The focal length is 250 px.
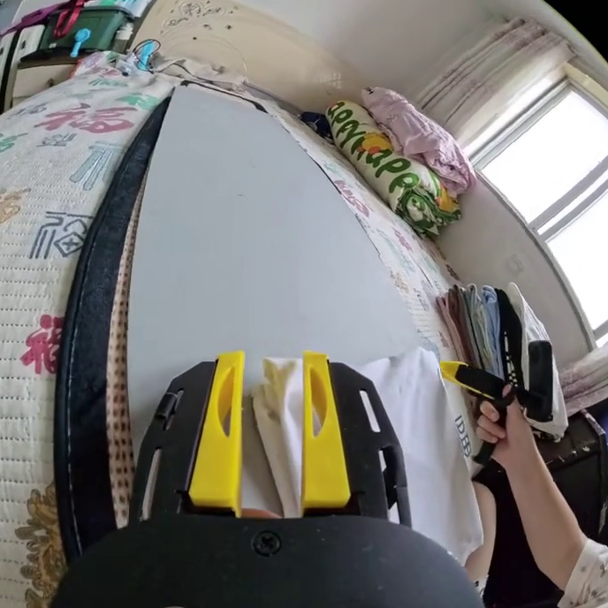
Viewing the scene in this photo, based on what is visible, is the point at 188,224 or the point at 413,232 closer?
the point at 188,224

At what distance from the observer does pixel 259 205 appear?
0.664m

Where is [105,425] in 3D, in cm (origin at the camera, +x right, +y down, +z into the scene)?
(-22.7, 13.1, 20.2)

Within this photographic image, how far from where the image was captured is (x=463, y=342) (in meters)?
1.148

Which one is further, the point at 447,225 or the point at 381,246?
the point at 447,225

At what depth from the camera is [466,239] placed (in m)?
2.516

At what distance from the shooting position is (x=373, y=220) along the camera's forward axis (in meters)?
1.413

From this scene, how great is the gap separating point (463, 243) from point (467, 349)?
1962 millimetres

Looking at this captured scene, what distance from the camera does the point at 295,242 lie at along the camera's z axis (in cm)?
64.7

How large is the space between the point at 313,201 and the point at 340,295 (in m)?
0.474

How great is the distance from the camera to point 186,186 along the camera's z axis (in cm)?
53.6

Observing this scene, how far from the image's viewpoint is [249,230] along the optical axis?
0.565m

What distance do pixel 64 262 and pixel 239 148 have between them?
82.2 centimetres

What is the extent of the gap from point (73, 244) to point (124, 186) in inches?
7.92

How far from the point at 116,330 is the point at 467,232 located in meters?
3.190

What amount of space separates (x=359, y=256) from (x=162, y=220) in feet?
2.029

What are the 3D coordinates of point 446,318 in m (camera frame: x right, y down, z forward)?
(0.772, 0.052, 1.241)

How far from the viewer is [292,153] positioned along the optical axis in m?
1.242

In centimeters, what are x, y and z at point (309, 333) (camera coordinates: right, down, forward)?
(1.2, 5.6, 47.4)

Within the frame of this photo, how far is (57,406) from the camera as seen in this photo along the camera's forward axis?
0.178m

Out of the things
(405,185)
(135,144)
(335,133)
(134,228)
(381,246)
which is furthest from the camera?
(335,133)

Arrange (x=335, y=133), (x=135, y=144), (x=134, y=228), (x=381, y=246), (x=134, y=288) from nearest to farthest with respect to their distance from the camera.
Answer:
(x=134, y=288) < (x=134, y=228) < (x=135, y=144) < (x=381, y=246) < (x=335, y=133)
